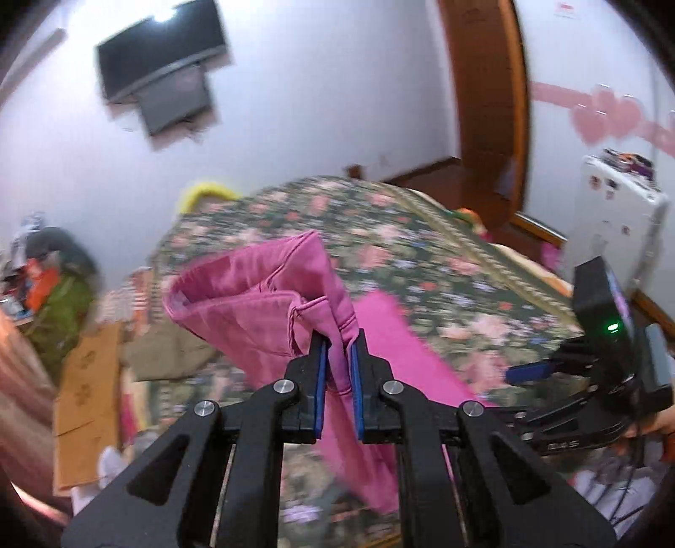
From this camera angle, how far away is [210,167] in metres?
1.260

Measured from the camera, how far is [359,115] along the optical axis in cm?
155.1

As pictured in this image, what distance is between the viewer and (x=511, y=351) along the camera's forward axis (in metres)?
0.250

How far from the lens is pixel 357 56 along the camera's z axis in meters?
1.301

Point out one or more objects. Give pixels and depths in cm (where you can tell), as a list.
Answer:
- brown board (85, 404)
- olive garment (165, 350): 43.0 cm
- white cabinet (616, 219)
- floral bed (422, 261): 42.7 cm

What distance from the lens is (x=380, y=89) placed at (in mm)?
1511

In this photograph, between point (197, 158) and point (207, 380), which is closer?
point (207, 380)

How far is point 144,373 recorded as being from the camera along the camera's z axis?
0.366 metres

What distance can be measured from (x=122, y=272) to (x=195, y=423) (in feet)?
5.735

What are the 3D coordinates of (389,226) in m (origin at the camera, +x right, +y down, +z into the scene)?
(0.101, -0.091, 0.508)

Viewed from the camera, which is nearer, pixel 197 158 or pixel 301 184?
pixel 301 184

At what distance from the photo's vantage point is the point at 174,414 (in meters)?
0.322

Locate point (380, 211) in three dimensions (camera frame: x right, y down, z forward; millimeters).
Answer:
(92, -133, 563)

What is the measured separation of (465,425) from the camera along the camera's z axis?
6.1cm

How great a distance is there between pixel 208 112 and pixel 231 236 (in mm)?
1004

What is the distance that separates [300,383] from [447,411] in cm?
5.3

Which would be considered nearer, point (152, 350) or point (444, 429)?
point (444, 429)

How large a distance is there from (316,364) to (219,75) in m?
1.576
